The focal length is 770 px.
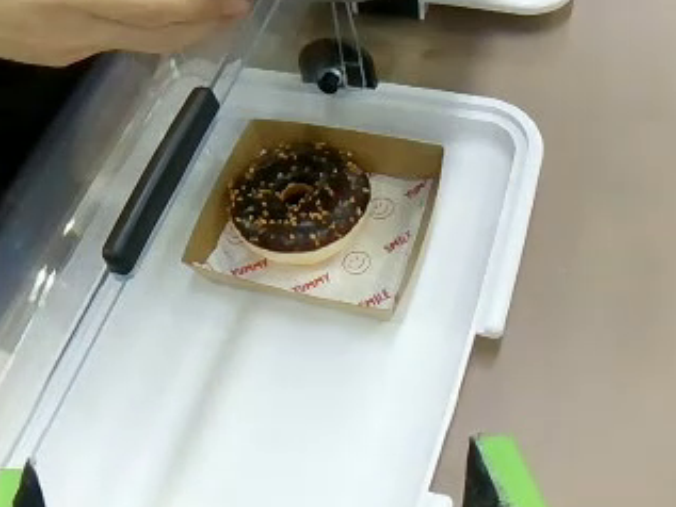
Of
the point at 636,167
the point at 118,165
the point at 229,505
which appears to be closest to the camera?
the point at 118,165

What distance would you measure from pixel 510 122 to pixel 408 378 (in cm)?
19.5

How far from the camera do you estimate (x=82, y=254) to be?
311 mm

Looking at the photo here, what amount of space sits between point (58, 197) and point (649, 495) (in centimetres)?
35.4

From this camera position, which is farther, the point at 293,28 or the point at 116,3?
the point at 293,28

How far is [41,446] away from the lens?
1.463ft

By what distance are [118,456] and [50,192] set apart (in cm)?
17.9

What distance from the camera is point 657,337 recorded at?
45.3 cm

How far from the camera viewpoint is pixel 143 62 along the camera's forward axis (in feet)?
1.257

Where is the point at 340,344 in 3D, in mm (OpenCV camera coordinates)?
(2, 55, 469)

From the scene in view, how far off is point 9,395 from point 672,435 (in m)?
0.359

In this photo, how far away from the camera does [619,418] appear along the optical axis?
1.407 feet

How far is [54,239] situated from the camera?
0.324 metres

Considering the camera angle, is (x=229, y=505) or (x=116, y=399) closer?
(x=229, y=505)

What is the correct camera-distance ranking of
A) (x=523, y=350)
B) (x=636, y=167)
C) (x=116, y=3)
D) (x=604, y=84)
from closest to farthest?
(x=116, y=3), (x=523, y=350), (x=636, y=167), (x=604, y=84)

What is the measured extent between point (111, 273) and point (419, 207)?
10.13 inches

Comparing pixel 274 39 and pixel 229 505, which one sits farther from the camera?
pixel 274 39

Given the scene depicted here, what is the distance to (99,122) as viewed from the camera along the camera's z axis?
1.195 ft

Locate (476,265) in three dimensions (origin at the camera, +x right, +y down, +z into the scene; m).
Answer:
(0.088, 0.008, 0.482)

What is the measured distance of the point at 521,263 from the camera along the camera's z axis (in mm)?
492

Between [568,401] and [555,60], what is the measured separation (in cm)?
28.3

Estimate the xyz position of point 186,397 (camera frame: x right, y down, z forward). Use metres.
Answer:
(-0.091, 0.088, 0.457)

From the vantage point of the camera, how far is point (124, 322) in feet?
1.620
